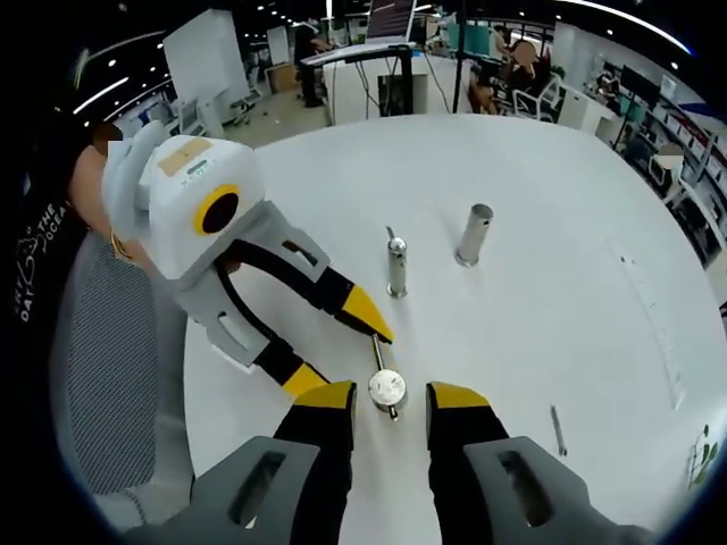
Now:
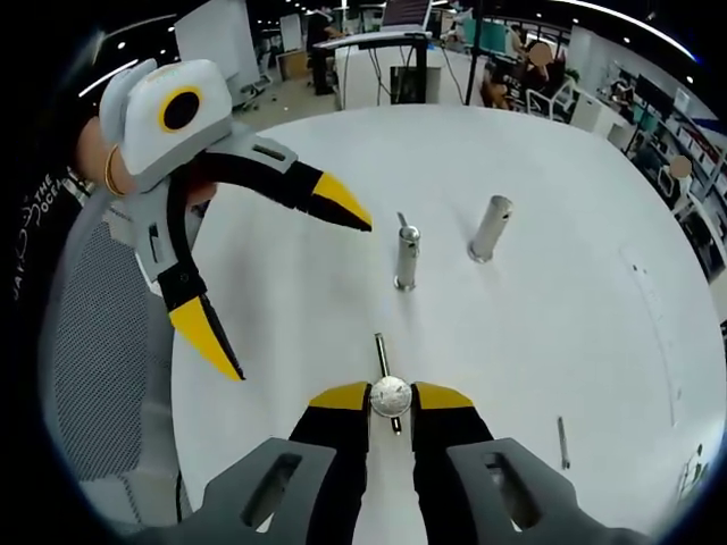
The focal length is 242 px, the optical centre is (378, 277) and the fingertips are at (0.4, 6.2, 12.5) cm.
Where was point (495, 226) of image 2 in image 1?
[478, 232]
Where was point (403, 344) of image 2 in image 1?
[399, 344]
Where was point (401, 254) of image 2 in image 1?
[391, 264]
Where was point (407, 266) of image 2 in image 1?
[397, 274]
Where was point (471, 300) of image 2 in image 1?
[460, 301]
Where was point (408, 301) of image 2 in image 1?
[401, 306]
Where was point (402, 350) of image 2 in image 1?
[397, 349]
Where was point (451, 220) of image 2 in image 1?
[438, 226]
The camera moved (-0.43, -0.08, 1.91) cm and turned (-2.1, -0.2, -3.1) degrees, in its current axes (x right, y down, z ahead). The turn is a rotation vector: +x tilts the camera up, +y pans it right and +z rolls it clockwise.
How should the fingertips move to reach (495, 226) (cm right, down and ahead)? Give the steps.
Match in image 1: (478, 232)
Lens distortion: too large to triangulate
Depth by eye ≈ 17.2 cm
Right of the camera ≈ 9.3 cm
Down from the camera ≈ -4.1 cm
From the fingertips = (right, down, depth) − fingertips = (9.3, -4.1, 17.2) − (0.4, 6.2, 12.5) = (8.9, -10.3, 4.7) cm
Between the fingers? no
